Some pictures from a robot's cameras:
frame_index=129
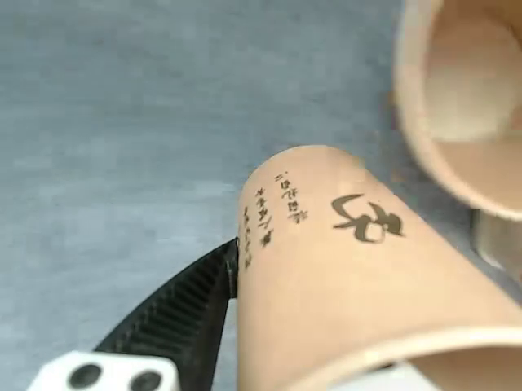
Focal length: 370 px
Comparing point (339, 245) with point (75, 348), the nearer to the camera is point (339, 245).
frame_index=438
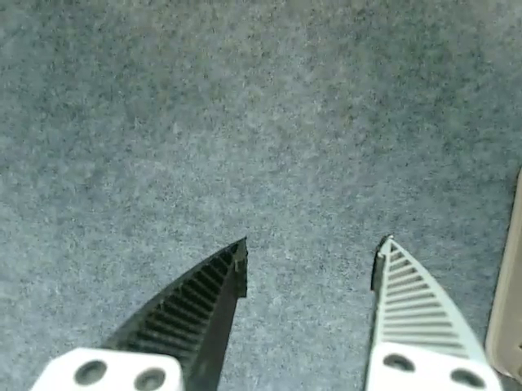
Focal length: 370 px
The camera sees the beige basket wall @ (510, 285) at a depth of 9.1 inches.
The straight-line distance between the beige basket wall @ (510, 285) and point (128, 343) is 9.4 inches.
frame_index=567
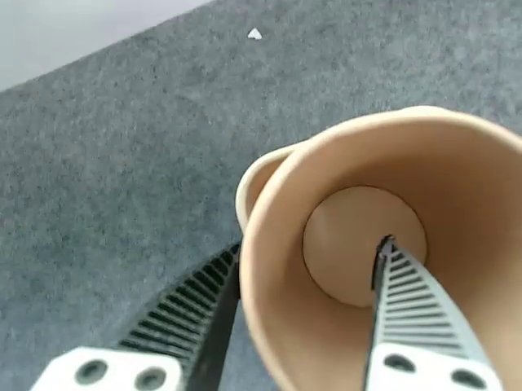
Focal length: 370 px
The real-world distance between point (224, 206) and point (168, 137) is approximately 2.8 inches.
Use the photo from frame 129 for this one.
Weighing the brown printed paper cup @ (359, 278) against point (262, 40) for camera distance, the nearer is the brown printed paper cup @ (359, 278).
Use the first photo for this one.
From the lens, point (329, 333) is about 2.6 inches away.
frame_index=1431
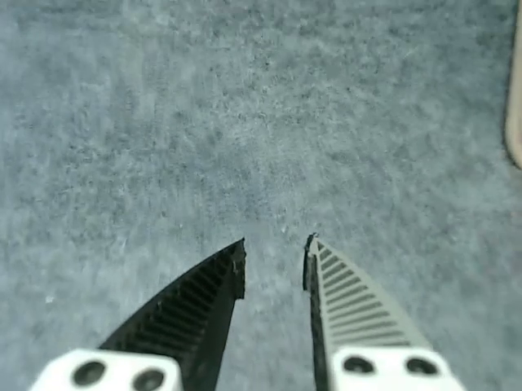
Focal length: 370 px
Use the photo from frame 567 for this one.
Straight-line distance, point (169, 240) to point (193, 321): 7.1 inches.
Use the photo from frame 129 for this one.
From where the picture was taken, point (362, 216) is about 3.7 inches away.
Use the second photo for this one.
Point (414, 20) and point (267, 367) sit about 10.2 inches from each other.
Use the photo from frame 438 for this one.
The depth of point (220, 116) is 10.3 inches.
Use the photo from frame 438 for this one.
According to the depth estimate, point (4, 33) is 11.0 inches from the camera.
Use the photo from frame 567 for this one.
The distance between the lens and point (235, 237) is 10.3 inches.
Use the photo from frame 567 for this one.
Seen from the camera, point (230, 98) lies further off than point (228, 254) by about 6.1 inches.
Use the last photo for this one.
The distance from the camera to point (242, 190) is 5.9 inches.
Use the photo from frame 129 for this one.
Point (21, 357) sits 9.2 inches from the camera.
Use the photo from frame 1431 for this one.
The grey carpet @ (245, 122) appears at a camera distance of 5.9 inches.
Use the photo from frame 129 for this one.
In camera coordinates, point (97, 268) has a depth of 8.2 inches.
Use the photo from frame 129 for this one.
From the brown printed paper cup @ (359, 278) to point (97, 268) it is 6.9 inches.
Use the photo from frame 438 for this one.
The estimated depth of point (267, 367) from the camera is 10.1 inches.
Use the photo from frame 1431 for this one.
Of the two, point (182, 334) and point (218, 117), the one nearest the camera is point (182, 334).
